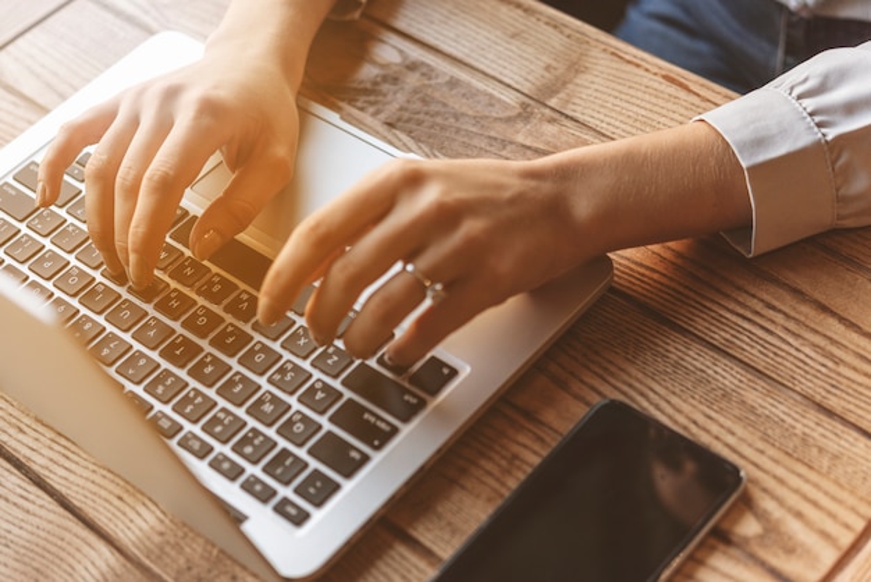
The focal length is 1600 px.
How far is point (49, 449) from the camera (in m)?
0.80
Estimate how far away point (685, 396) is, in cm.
78.3
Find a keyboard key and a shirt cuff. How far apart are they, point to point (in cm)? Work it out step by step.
Keyboard key: at (230, 256), depth ~ 83.8 cm
Shirt cuff: at (778, 169), depth ~ 82.6 cm
Offset across the image ~ 28.7 cm
Depth offset = 83.8 - 82.6 = 1.2 cm
Straight-line distance = sqrt(offset across the image**2 + depth offset**2) = sqrt(28.7**2 + 1.2**2) = 28.7 cm
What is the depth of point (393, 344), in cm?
77.1
